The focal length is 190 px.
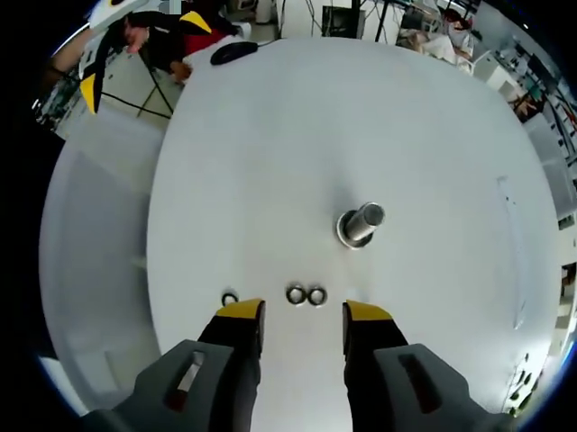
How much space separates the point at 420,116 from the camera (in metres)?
0.224

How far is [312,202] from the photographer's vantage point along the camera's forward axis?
193 millimetres

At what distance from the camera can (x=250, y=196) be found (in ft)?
0.648

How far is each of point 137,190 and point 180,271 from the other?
0.148m

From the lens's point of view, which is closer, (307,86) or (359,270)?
(359,270)

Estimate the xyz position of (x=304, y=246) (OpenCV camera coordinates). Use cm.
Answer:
(0.8, 2.5, 18.2)

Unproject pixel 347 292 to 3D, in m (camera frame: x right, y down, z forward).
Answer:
(0.049, 0.069, 0.168)

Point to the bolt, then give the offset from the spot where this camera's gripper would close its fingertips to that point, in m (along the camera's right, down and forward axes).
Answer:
[361, 224], offset (0.041, -0.059, 0.001)

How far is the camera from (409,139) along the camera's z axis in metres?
0.211

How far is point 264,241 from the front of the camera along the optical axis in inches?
7.26

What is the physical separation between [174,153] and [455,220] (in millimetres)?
391

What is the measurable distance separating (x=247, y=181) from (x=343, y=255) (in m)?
0.127

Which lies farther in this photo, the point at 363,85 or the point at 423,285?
the point at 363,85

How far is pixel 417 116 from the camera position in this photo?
224 millimetres

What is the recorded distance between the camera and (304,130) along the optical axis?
0.218m

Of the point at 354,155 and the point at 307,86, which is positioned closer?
the point at 354,155

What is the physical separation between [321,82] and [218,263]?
298mm

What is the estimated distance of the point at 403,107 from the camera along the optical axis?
0.229m
